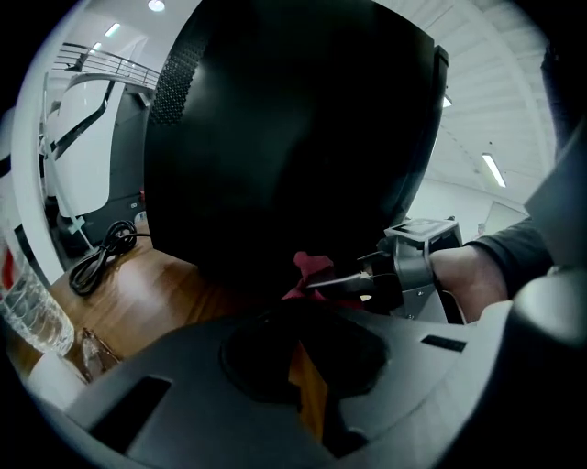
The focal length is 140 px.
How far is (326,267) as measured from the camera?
0.174m

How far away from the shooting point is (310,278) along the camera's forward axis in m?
0.172

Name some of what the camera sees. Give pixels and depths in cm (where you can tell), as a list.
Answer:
- coiled black cable (102, 259)
- mini fridge (293, 136)
- cloth (310, 270): 17.4 cm

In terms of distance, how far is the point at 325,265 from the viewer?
175 millimetres
